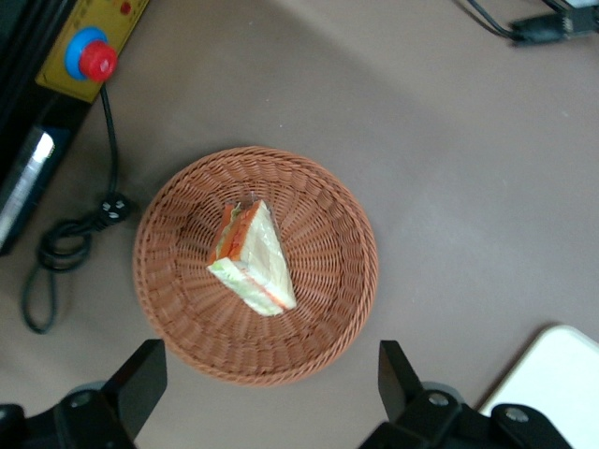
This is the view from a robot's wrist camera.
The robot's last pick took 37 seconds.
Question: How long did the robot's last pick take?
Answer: 37 seconds

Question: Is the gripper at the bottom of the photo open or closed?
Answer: Open

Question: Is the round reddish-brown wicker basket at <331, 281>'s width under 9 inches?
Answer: no

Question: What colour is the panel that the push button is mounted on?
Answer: Yellow

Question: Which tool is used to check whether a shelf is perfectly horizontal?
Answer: A spirit level

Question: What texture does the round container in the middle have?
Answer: It has a woven wicker texture with strands radiating from the centre.

